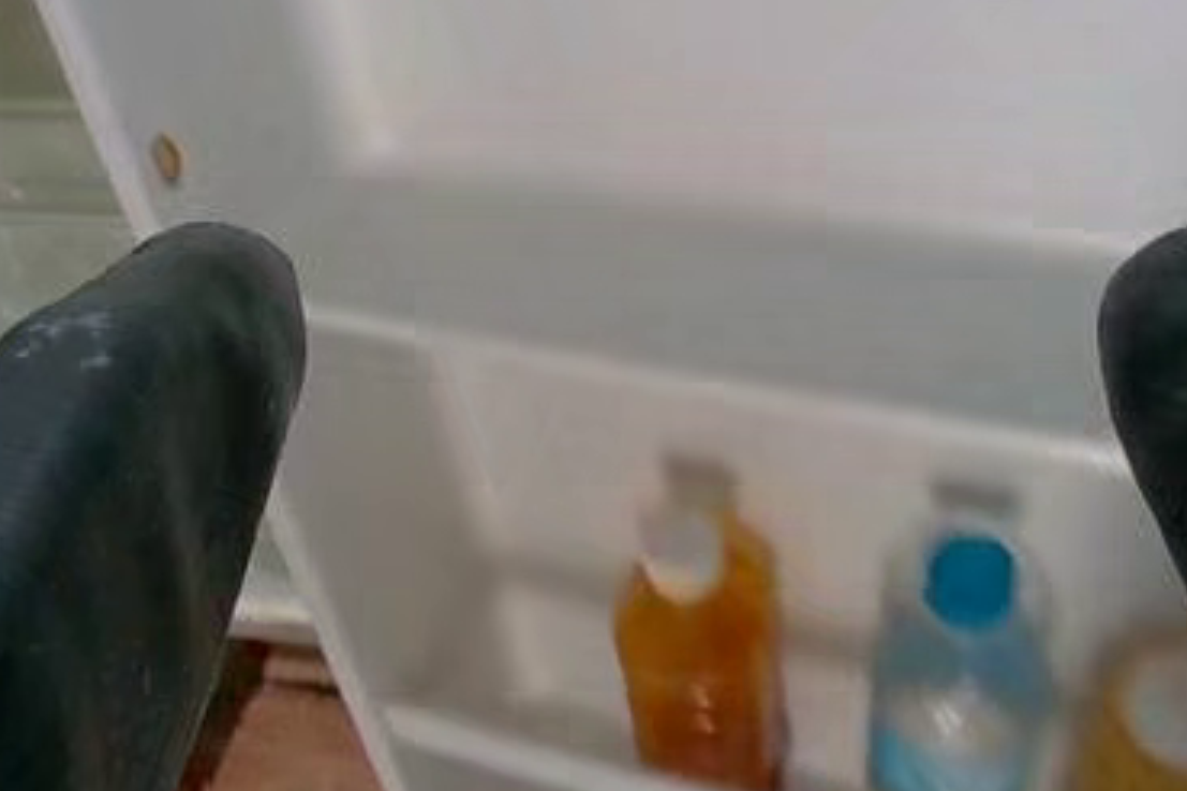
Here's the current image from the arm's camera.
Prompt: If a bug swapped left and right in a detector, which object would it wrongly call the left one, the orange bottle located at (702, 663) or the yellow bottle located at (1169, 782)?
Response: the yellow bottle

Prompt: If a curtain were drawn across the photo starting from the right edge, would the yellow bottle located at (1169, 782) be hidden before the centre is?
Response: yes

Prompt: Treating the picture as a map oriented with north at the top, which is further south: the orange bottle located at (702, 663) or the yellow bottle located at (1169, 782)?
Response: the yellow bottle

